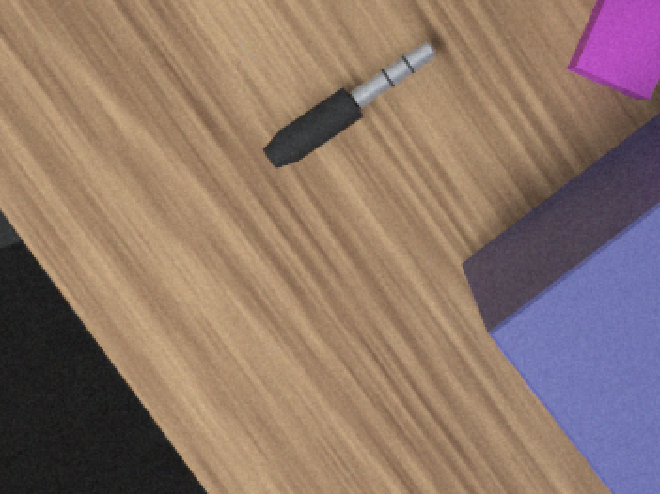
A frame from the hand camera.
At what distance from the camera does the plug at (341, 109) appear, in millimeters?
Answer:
282
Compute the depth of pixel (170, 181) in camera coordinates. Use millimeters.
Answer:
301
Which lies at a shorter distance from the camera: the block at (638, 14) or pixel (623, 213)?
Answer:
pixel (623, 213)
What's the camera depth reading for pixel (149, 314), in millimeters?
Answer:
308
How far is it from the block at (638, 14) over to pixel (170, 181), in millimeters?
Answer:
154
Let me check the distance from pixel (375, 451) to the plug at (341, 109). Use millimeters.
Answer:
112
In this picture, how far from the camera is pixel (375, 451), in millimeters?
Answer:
309
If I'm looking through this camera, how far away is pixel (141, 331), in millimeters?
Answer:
309
